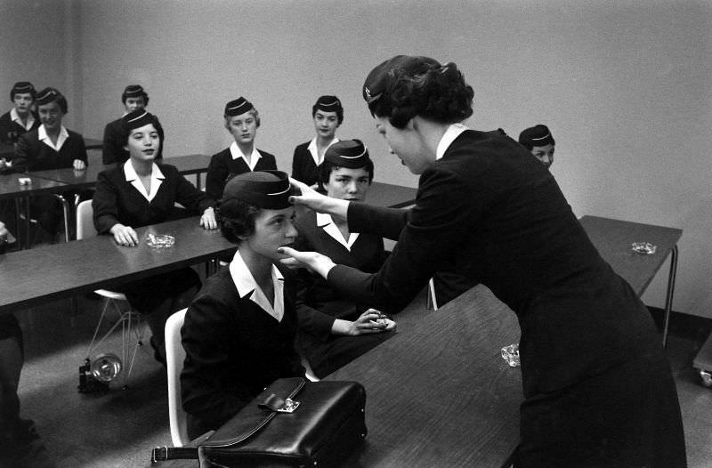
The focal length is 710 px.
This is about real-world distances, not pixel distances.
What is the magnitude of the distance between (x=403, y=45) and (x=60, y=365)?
3.26 m

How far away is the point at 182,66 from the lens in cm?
680

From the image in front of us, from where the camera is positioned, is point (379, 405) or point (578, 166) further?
point (578, 166)

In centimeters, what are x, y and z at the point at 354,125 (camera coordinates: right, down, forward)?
(-1, -87, 566)

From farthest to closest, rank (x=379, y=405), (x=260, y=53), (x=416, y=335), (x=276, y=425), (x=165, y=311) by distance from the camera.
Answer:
(x=260, y=53)
(x=165, y=311)
(x=416, y=335)
(x=379, y=405)
(x=276, y=425)

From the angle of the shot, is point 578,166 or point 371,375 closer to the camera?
point 371,375

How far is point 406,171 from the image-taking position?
5457 mm

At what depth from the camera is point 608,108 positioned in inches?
180

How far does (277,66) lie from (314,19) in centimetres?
55

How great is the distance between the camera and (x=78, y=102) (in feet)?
25.1

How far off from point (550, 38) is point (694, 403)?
2470mm

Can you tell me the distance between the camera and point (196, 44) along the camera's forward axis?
664 cm

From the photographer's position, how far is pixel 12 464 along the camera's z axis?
2.69 metres

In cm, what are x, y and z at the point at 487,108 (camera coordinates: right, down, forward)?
(93, -89, 502)

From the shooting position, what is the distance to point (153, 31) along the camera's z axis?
6.95 m

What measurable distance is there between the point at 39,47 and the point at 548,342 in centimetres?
701

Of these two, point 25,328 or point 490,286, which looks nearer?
point 490,286

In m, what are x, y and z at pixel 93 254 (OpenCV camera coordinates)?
(-1.12, 0.08, 3.02)

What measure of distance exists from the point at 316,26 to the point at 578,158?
7.84 feet

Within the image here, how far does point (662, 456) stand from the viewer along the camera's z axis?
4.88ft

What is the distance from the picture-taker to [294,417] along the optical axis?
135 centimetres

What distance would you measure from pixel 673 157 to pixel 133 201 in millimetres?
3213

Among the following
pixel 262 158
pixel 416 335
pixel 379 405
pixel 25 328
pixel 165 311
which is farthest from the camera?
pixel 262 158
